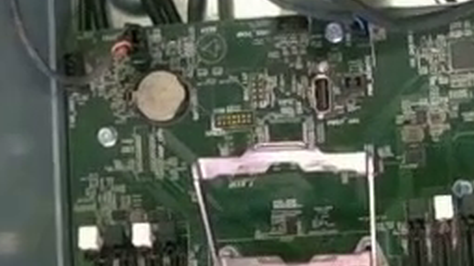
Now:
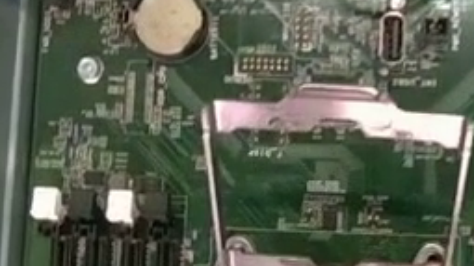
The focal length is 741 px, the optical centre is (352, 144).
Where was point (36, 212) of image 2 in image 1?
[82, 245]
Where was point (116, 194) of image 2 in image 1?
[137, 226]
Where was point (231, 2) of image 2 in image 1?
[204, 76]
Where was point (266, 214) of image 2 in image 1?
[246, 228]
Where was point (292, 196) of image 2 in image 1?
[263, 213]
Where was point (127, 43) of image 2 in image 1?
[132, 114]
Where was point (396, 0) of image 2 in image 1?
[322, 67]
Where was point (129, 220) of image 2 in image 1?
[148, 243]
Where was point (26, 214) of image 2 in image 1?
[73, 245]
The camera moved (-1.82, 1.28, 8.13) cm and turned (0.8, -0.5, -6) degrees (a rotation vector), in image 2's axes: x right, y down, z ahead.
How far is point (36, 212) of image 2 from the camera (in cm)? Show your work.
Match in image 1: (82, 245)
Lens distortion: small
With the camera's turn undone = (82, 245) rotated by (-0.8, 0.5, 6) degrees = (79, 227)
Disparity in x = 79 - 36 = 43 px
Pixels from centre = 79 - 352 = -273 px
Depth = (focal length * move right - pixels from centre * move ahead) / disparity = (741 * (-1.82) - (-273) * 8.13) / 43 = (-1348.62 - (-2219.49)) / 43 = 870.87 / 43 = 20.3 cm
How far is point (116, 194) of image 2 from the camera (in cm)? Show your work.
Match in image 1: (137, 226)
Lens distortion: small
With the camera's turn undone = (137, 226) rotated by (-0.8, 0.5, 6) degrees = (136, 214)
Disparity in x = 136 - 116 = 20 px
Pixels from centre = 136 - 352 = -216 px
Depth = (focal length * move right - pixels from centre * move ahead) / disparity = (741 * (-1.82) - (-216) * 8.13) / 20 = (-1348.62 - (-1756.08)) / 20 = 407.46 / 20 = 20.4 cm
